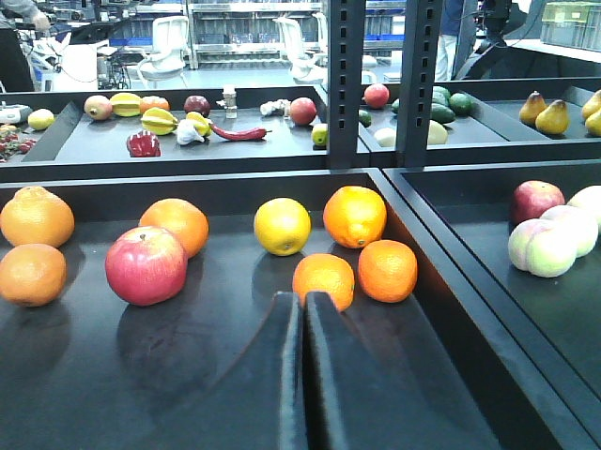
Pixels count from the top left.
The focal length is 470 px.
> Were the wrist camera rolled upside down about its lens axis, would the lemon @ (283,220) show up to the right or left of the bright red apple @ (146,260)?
left
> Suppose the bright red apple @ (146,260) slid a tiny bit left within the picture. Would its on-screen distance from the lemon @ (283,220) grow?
yes
